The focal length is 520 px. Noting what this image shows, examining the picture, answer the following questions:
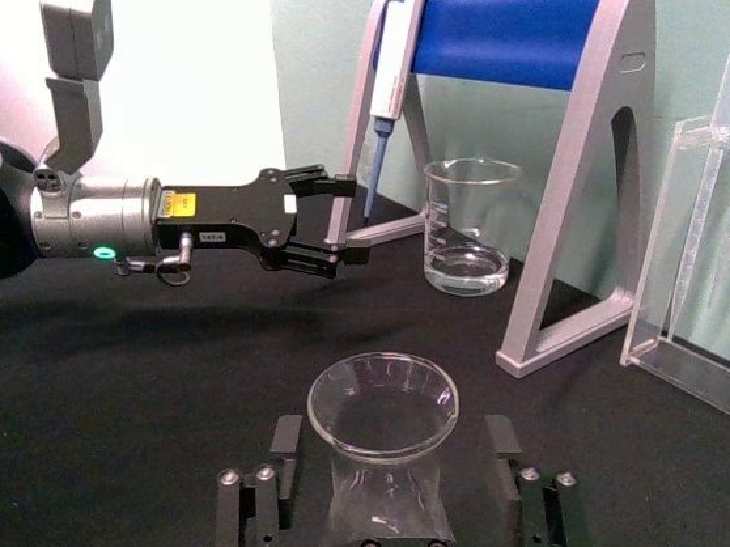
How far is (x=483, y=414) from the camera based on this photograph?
1.157ft

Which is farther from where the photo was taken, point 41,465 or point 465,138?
point 465,138

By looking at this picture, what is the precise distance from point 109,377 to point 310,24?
666 millimetres

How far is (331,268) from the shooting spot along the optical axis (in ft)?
1.155

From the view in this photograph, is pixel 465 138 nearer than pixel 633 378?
No

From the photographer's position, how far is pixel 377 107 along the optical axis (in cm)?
48.5

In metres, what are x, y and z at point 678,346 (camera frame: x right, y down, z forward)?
(0.249, 0.058, 0.403)

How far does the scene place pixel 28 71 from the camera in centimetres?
82.1

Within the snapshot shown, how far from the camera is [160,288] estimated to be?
0.529m

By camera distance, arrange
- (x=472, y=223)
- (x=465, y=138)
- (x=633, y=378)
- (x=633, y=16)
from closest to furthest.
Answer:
1. (x=633, y=16)
2. (x=633, y=378)
3. (x=472, y=223)
4. (x=465, y=138)

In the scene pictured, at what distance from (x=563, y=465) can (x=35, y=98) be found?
3.083 ft

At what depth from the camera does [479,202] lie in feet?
1.506

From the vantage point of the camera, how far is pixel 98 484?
1.004 ft

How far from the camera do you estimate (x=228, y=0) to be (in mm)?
913

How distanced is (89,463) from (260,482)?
0.243 m

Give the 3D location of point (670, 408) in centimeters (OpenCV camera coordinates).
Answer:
(21.1, 9.4, 35.2)

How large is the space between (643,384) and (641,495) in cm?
11.0

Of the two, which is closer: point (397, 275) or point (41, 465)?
point (41, 465)

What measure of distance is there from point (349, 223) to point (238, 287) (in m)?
0.185

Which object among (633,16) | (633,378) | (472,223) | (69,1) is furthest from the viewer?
(472,223)

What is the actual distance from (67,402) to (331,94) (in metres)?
0.631

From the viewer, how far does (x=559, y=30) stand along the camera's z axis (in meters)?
0.352

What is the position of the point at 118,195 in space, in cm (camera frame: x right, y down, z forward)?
(-16.4, -5.2, 34.1)
